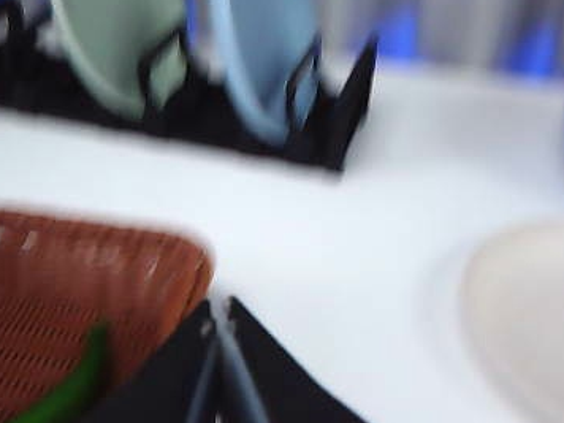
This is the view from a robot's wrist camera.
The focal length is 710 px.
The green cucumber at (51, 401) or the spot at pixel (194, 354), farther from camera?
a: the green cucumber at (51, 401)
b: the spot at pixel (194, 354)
a
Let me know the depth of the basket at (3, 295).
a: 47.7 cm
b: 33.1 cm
a
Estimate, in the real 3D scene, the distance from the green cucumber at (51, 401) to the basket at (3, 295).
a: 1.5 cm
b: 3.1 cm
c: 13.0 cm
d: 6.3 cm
c
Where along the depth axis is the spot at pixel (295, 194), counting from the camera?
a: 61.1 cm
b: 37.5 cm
a
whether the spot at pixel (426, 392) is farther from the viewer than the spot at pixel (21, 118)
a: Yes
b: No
b
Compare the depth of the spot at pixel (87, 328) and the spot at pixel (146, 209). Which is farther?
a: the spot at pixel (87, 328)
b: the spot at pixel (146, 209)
b
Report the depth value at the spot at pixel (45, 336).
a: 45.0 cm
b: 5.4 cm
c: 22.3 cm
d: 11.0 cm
a
